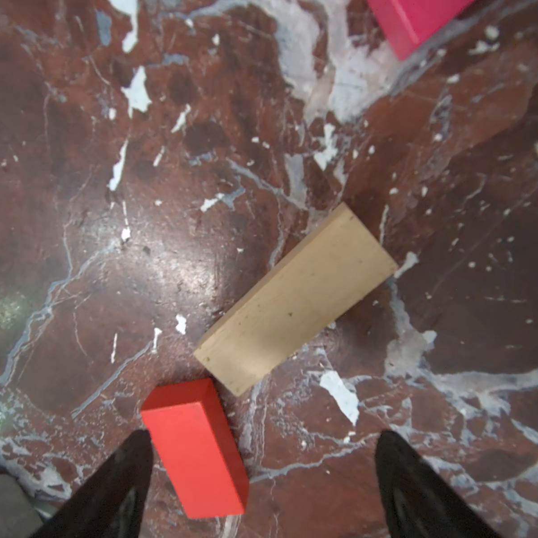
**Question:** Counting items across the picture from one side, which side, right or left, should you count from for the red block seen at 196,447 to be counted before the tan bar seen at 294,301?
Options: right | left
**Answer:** left

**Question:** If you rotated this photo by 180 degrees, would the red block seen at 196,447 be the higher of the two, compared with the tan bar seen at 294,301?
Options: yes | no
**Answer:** yes

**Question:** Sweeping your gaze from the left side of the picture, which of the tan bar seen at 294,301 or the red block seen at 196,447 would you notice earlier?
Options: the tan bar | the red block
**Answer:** the red block

